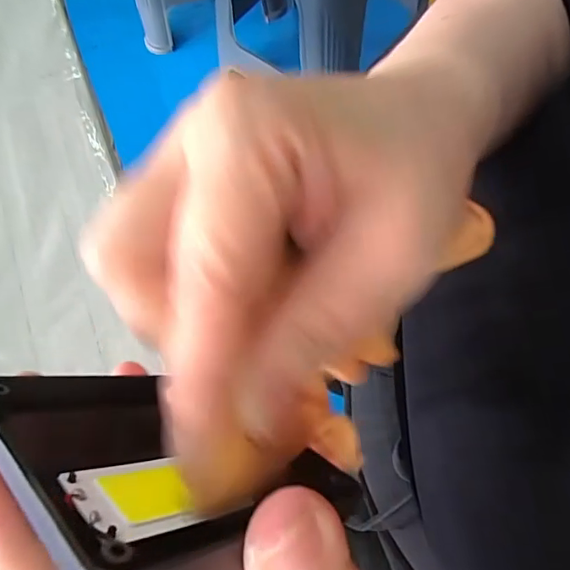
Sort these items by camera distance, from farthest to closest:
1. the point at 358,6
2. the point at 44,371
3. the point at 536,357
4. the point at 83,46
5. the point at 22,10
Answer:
the point at 83,46 → the point at 358,6 → the point at 22,10 → the point at 44,371 → the point at 536,357

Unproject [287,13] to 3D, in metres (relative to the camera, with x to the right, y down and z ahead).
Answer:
(0.003, -0.747, 1.348)

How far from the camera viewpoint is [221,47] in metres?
1.08

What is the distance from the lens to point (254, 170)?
0.332 ft

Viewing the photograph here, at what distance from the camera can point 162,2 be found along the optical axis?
1.20 m

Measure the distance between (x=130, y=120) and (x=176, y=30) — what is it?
276 millimetres

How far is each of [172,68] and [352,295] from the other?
1.43m

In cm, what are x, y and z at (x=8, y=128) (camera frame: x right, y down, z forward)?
(-20.6, -11.6, 34.9)

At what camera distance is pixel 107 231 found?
0.11m

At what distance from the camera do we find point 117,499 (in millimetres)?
108

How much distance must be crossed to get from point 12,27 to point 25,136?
0.11 metres

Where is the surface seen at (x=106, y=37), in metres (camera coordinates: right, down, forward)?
(-0.494, -0.683, 1.309)

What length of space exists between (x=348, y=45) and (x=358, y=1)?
0.10 meters

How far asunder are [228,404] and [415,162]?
0.07 metres

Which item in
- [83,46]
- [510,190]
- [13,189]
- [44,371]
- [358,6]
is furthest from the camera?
[83,46]

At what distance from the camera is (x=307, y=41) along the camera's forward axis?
1.02 meters

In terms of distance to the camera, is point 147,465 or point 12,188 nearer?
point 147,465

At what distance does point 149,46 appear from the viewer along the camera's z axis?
132.6cm

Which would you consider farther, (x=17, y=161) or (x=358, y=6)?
(x=358, y=6)

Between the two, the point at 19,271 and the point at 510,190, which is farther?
the point at 19,271

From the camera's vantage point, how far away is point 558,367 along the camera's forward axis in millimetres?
166

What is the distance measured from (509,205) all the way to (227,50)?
3.404 feet

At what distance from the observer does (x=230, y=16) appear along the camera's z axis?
1033 millimetres
